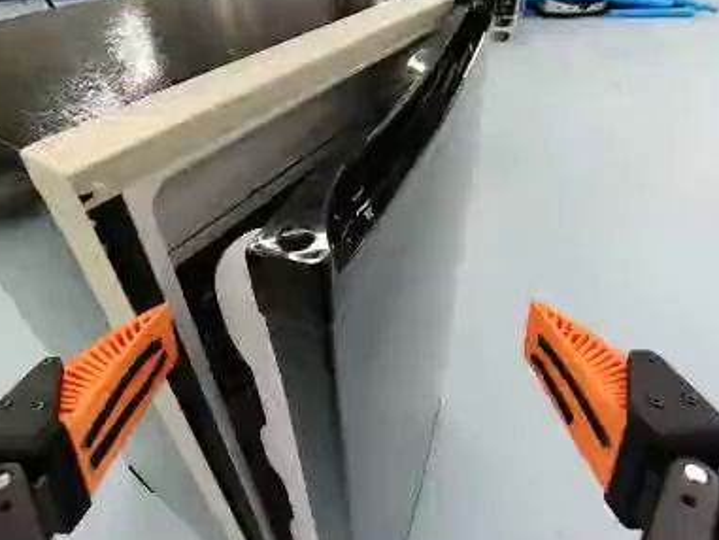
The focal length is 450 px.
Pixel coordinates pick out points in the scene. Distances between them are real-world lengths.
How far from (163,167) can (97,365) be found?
13.7cm

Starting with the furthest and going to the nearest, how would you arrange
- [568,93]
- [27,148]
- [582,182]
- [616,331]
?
1. [568,93]
2. [582,182]
3. [616,331]
4. [27,148]

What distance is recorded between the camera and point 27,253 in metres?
0.336

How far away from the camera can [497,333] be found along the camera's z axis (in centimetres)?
111.8

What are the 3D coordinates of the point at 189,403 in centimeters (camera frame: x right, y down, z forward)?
(-13.0, 10.1, 35.6)

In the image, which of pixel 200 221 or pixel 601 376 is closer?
pixel 601 376

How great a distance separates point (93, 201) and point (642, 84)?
107.72 inches

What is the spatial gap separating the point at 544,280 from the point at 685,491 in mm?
1211

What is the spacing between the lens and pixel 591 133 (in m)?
1.863

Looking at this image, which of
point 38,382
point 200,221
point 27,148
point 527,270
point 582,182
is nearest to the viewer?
point 38,382

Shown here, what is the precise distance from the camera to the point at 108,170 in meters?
0.217

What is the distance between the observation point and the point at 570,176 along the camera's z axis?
1.618 meters

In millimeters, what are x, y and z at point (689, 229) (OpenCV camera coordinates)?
(1016, -127, 1391)

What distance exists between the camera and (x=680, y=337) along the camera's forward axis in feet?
3.608

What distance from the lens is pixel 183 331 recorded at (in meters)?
0.306

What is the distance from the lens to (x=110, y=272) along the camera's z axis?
0.246 metres

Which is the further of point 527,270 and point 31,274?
point 527,270

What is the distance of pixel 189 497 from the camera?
66.8cm

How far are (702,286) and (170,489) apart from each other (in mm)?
1331

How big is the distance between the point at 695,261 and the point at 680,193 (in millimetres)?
362

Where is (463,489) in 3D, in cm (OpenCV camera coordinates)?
(18.7, 39.2, 86.6)

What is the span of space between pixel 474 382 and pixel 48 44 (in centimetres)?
94.6

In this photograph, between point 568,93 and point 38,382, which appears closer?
point 38,382
